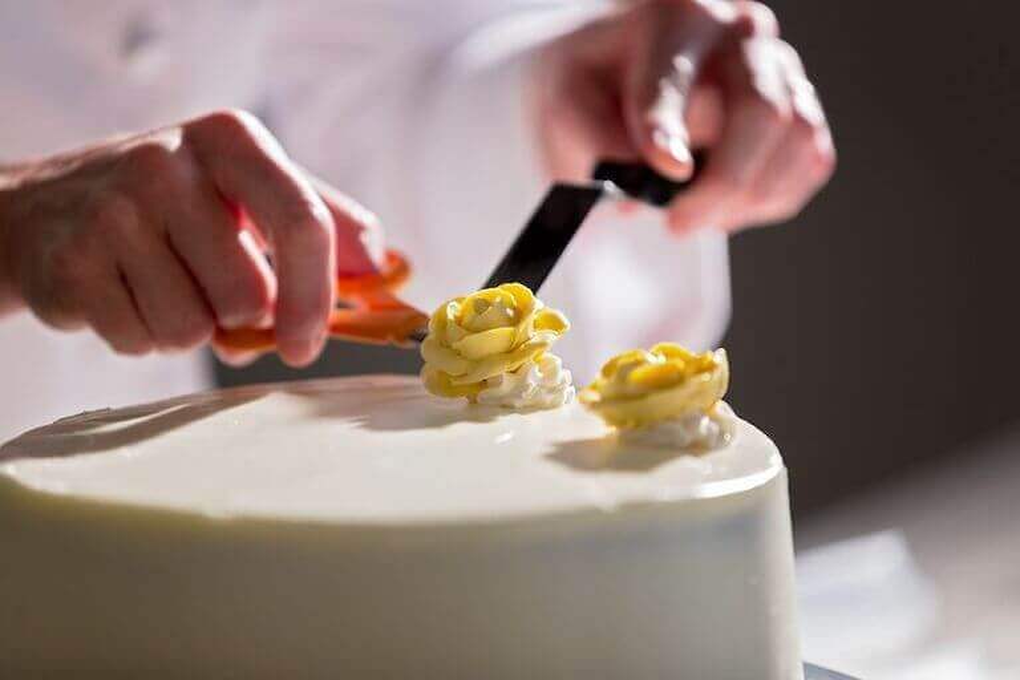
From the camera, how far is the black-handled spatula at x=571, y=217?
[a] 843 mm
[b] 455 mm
[a] 843 mm

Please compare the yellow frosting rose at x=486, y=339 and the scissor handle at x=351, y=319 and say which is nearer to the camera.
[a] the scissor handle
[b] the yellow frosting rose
[b] the yellow frosting rose

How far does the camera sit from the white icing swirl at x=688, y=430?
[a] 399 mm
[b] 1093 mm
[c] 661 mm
[c] 661 mm

